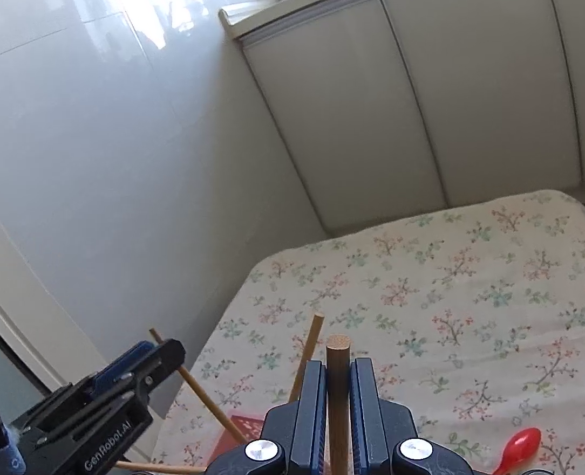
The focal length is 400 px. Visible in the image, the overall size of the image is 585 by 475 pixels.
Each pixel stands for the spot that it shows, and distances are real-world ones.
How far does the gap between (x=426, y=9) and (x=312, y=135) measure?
0.46 meters

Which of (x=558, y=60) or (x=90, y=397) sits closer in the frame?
(x=90, y=397)

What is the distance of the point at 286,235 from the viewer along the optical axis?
108.0 cm

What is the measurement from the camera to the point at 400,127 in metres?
0.99

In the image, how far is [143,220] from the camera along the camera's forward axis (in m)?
0.68

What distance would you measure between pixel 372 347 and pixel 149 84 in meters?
0.63

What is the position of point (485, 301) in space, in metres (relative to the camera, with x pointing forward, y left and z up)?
(0.451, -0.237, -0.077)

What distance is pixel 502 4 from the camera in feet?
2.34

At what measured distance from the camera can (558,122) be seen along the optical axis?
813mm

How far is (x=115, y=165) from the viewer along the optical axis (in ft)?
2.09

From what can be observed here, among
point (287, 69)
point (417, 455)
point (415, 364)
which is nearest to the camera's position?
point (417, 455)

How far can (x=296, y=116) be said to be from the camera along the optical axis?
1076mm

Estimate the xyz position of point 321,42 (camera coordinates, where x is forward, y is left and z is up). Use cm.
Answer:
(92.8, -6.2, 49.2)

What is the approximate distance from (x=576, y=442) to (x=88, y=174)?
724mm

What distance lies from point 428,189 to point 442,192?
40 mm

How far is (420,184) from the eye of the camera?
3.479ft

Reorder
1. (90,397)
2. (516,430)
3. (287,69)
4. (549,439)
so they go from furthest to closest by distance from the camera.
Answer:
(287,69) > (516,430) > (549,439) > (90,397)

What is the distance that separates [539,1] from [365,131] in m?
0.57

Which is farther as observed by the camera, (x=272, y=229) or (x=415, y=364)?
(x=272, y=229)

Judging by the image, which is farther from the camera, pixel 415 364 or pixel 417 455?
pixel 415 364

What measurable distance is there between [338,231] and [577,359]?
952mm

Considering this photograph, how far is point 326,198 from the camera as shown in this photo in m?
1.20

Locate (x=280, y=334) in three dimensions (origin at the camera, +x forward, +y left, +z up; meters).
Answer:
(0.573, 0.018, -0.140)
